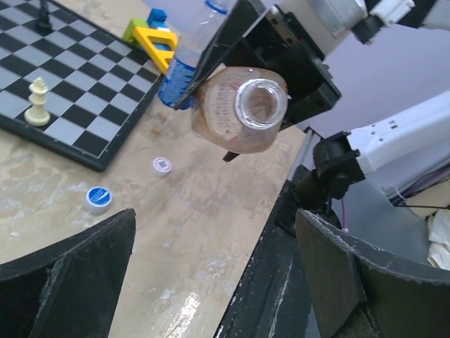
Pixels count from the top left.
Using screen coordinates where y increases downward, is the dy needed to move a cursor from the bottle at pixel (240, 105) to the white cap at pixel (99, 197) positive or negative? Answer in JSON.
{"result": "positive"}
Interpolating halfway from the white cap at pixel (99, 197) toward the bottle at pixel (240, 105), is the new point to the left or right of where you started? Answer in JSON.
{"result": "right"}
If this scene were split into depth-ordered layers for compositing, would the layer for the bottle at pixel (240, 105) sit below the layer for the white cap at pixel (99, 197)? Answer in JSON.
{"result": "no"}
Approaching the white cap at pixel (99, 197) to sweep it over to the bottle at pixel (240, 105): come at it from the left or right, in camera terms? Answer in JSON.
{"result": "left"}
